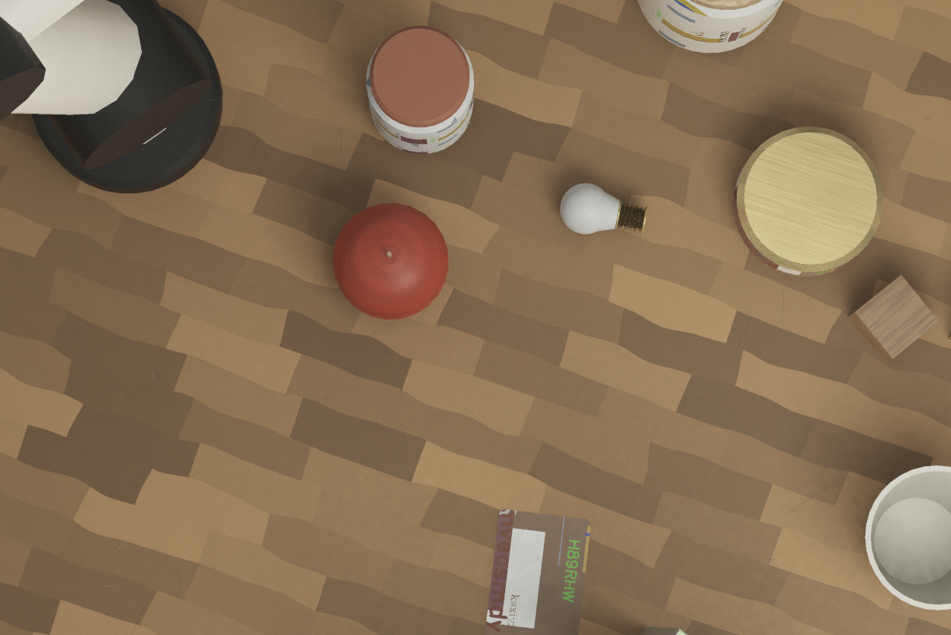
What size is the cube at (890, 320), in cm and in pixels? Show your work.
True size ~ 3.9 cm
Edge pixels: (867, 340), (919, 298)
Size in the image = sqrt((919 - 867)**2 + (340 - 298)**2) = 67 px
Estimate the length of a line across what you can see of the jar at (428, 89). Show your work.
True size ~ 5.9 cm
Edge pixels: (367, 89), (473, 89)
Size in the image = 473 - 367 = 106 px
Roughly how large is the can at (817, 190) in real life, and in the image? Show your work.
True size ~ 8.7 cm
Edge pixels: (754, 254), (860, 148)
Size in the image = sqrt((860 - 754)**2 + (254 - 148)**2) = 150 px
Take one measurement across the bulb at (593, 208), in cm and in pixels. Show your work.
True size ~ 5.1 cm
Edge pixels: (560, 208), (647, 208)
Size in the image = 647 - 560 = 87 px
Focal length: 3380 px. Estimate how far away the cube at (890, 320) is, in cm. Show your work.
Distance = focal length * true size / size in the image = 3380 * 3.9 / 67 = 196.7 cm
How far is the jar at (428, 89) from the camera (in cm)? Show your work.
Distance = focal length * true size / size in the image = 3380 * 5.9 / 106 = 188.1 cm
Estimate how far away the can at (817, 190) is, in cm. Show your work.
Distance = focal length * true size / size in the image = 3380 * 8.7 / 150 = 196.0 cm
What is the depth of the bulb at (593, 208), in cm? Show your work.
Distance = focal length * true size / size in the image = 3380 * 5.1 / 87 = 198.1 cm
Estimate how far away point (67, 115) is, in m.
1.804
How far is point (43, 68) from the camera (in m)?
1.547
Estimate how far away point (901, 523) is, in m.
1.969
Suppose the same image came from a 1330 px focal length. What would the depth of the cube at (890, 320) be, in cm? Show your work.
Distance = focal length * true size / size in the image = 1330 * 3.9 / 67 = 77.4 cm
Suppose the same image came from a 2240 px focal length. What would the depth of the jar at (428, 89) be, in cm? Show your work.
Distance = focal length * true size / size in the image = 2240 * 5.9 / 106 = 124.7 cm
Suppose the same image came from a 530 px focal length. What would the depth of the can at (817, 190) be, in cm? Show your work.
Distance = focal length * true size / size in the image = 530 * 8.7 / 150 = 30.7 cm
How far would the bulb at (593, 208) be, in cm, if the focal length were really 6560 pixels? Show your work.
Distance = focal length * true size / size in the image = 6560 * 5.1 / 87 = 384.6 cm
